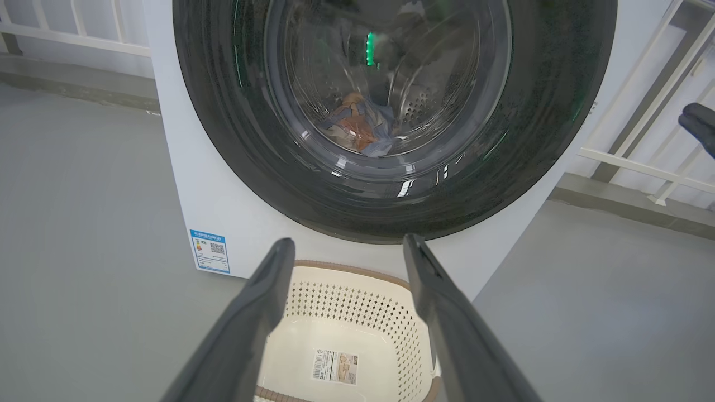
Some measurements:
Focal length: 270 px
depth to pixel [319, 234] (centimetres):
48.5
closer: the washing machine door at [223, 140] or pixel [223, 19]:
pixel [223, 19]
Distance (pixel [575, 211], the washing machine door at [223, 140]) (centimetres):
144.3
